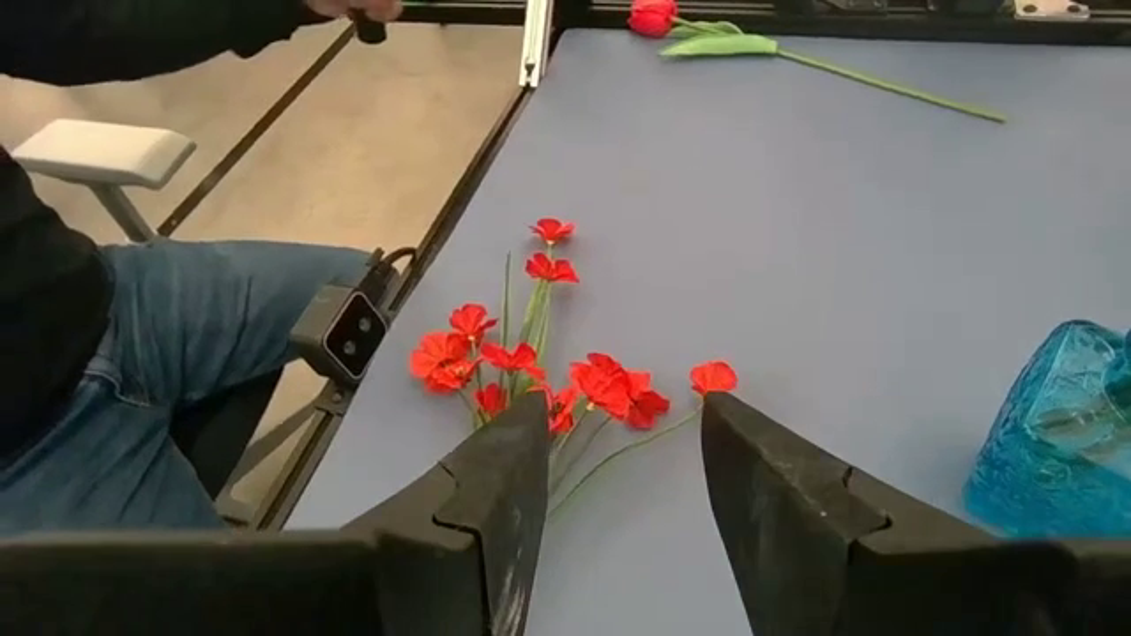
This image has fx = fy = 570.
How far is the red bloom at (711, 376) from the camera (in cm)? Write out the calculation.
Actual size: about 2.3 cm
Opposite edges: (692, 380), (736, 373)
Apparent size = sqrt((736 - 692)^2 + (380 - 373)^2) = 45 px
Distance from the camera = focal length * actual size / apparent size = 570 * 2.3 / 45 = 29.1 cm
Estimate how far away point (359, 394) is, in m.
0.35
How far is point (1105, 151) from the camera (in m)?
0.39
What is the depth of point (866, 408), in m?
0.31
